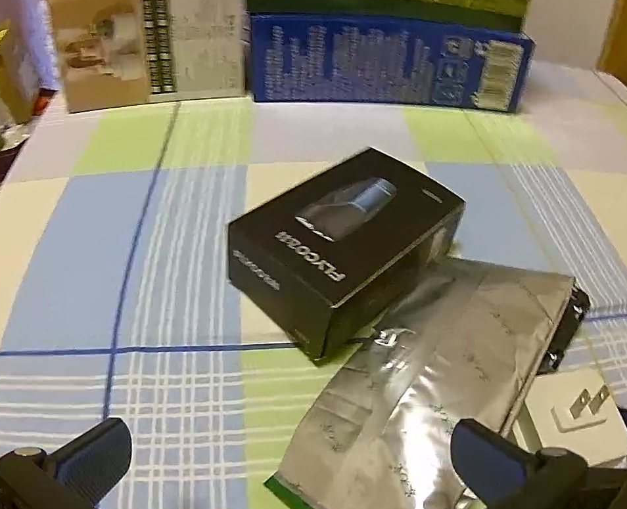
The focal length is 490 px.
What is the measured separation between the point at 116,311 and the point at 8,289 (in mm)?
86

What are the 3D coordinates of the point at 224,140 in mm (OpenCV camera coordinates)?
(-76, -100, 412)

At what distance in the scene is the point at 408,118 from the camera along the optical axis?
45.9 cm

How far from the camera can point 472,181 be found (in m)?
0.39

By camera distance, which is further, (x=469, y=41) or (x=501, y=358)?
(x=469, y=41)

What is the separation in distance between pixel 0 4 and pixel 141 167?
1323 mm

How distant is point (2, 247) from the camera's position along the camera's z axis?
30.6 cm

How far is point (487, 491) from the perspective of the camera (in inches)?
4.15

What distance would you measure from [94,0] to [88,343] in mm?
311

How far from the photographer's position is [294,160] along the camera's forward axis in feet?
1.29

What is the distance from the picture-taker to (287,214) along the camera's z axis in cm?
27.3

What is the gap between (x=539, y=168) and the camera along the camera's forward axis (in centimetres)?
41.8

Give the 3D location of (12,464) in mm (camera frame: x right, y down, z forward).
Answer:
(-59, 40, 77)

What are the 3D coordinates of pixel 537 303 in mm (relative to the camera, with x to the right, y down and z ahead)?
(117, 23, 237)

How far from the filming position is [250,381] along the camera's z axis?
248 millimetres

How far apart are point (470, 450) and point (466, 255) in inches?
8.82

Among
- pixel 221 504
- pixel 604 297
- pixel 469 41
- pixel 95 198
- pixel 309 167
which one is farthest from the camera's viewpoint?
pixel 469 41

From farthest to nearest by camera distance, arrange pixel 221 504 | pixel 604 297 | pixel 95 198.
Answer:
1. pixel 95 198
2. pixel 604 297
3. pixel 221 504

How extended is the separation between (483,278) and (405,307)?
4.9 centimetres

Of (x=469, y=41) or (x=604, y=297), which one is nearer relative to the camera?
(x=604, y=297)

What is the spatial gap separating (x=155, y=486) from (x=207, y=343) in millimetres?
86

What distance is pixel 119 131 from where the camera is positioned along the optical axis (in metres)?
0.42

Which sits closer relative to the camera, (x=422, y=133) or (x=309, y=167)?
(x=309, y=167)
